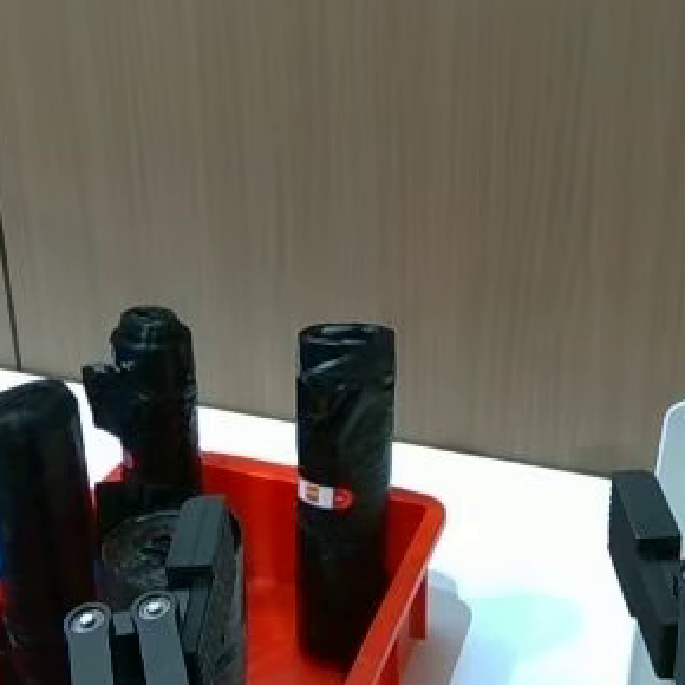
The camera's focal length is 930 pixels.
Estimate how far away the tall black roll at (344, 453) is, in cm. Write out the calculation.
Real span ≈ 16.4 cm
Endpoints: (344, 324), (344, 662)
Apparent span = 662 - 324 = 338 px
Depth = focal length · real span / apparent span = 930 · 16.4 / 338 = 45.1 cm
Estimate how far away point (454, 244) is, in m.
0.599
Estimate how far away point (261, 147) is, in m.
0.621
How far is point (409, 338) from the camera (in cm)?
62.9
